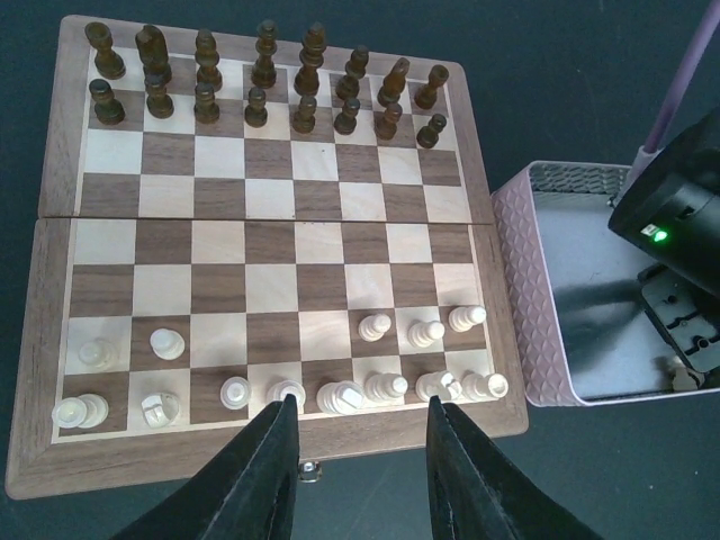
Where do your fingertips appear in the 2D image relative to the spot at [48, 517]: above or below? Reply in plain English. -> In the 2D image, the fingertips are above the spot at [48, 517].
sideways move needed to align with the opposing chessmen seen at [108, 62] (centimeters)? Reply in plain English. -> In the left-right direction, the opposing chessmen seen at [108, 62] is displaced from the claw by 15.9 centimeters left.
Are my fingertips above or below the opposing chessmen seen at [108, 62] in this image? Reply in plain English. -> In the image, the fingertips are below the opposing chessmen seen at [108, 62].
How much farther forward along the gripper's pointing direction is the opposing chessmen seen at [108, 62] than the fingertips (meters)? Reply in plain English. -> The forward distance from the fingertips along the approach axis to the opposing chessmen seen at [108, 62] is 0.222 meters.
